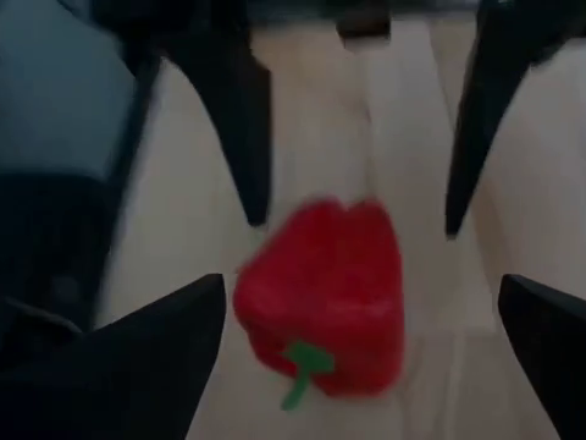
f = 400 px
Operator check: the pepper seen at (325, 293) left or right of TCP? left
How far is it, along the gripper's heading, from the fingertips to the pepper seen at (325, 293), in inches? 0.8
